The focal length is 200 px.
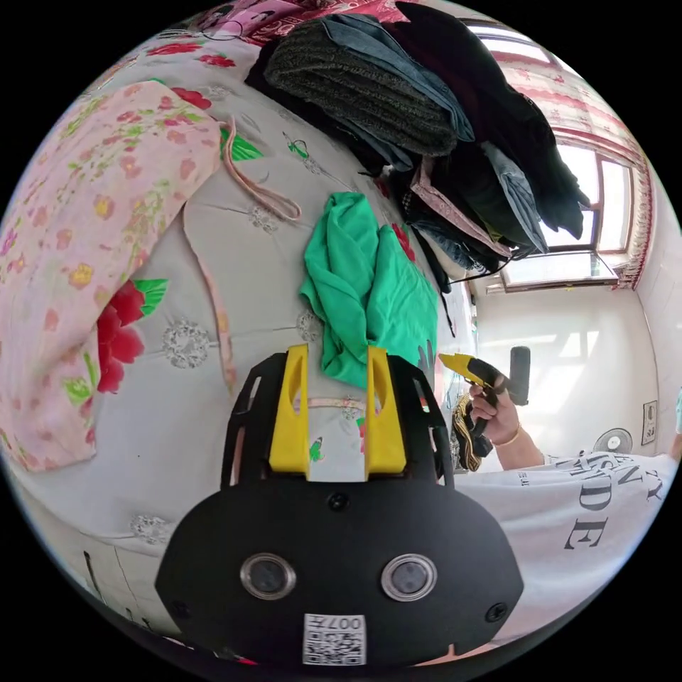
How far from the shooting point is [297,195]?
19.8cm

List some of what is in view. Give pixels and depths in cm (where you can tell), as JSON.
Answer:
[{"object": "flowered white bedspread", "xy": [178, 369], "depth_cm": 10.9}, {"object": "pink floral garment", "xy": [85, 235]}]

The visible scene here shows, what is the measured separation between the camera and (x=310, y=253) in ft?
0.646

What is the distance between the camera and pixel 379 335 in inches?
8.76

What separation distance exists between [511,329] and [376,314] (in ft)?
8.241

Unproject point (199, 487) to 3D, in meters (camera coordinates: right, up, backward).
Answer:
(-0.106, -0.105, -0.102)

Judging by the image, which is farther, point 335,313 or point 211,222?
point 335,313

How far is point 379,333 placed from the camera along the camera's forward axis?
222 millimetres

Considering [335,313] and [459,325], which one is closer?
[335,313]

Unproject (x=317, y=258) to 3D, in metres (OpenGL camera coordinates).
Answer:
(-0.027, 0.094, -0.202)

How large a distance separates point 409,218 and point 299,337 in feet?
1.568

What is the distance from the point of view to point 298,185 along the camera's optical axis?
0.657 ft

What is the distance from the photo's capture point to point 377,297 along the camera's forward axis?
9.02 inches

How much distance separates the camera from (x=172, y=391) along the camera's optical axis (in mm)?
104

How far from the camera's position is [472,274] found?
1.958ft

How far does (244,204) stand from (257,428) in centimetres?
19.3

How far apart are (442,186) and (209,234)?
0.465 metres

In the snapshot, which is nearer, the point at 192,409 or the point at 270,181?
the point at 192,409
